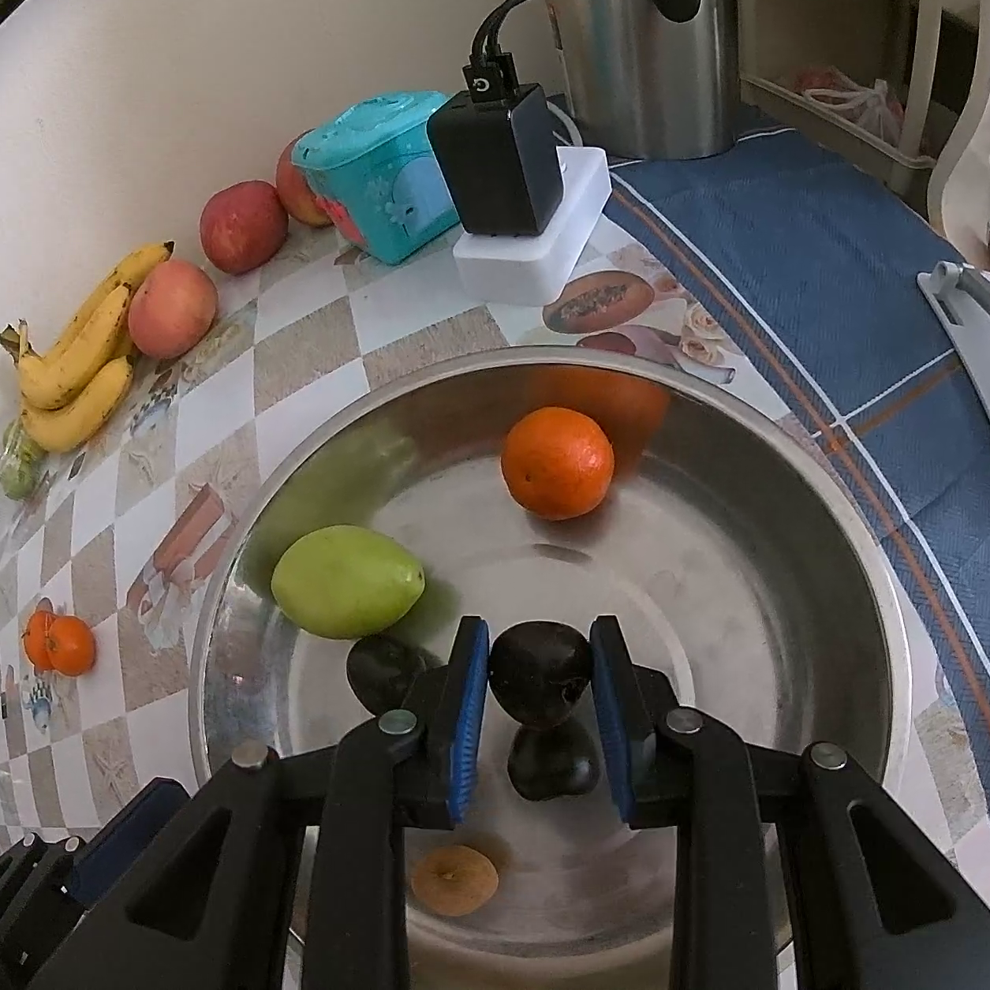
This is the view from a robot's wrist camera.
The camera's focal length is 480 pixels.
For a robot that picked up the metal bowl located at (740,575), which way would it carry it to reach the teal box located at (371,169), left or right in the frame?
Left.
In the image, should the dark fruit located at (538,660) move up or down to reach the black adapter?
Up.
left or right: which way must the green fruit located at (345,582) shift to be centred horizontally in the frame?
Right.
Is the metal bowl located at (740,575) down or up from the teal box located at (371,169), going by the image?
Down.
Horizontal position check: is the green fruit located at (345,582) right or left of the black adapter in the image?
Left.
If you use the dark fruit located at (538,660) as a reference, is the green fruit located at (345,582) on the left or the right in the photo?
Left.
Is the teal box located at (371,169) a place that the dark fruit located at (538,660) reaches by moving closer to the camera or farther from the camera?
Farther.
